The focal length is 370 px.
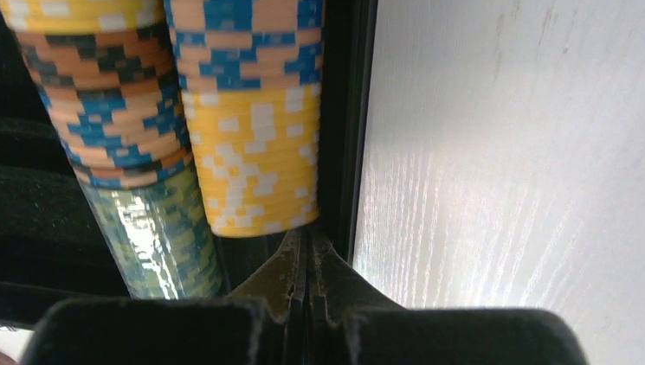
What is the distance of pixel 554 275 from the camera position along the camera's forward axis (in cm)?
17.3

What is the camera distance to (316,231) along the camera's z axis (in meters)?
0.126

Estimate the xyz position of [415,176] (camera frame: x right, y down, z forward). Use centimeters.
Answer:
(3.7, -0.3, 15.0)

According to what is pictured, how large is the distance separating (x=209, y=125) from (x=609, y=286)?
7.39 inches

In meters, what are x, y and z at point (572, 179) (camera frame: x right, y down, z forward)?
(0.094, -0.001, 0.142)

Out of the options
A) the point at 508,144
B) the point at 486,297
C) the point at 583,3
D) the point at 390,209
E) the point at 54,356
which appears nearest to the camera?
the point at 54,356

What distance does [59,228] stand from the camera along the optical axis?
189 millimetres

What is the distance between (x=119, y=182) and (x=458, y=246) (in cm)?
13.9

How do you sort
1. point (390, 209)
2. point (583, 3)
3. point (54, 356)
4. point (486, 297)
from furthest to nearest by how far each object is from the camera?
point (486, 297)
point (390, 209)
point (583, 3)
point (54, 356)

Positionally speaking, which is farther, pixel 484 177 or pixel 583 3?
pixel 484 177

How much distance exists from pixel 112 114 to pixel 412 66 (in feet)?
0.304

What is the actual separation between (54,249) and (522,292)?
245 millimetres

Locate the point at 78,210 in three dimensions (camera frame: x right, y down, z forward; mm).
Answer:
(-121, 14, 180)

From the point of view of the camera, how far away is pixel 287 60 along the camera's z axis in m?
0.093

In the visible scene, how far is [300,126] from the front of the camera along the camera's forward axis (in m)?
0.106

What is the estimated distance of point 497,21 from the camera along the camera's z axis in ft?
0.370

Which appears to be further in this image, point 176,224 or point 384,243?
point 384,243

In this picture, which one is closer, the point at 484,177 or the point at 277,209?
the point at 277,209

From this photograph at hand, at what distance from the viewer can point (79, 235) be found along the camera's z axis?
0.191m

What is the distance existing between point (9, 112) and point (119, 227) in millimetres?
75

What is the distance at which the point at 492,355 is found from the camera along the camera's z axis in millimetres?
31

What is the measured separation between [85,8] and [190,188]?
0.061 metres

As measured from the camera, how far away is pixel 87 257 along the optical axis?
20.0cm
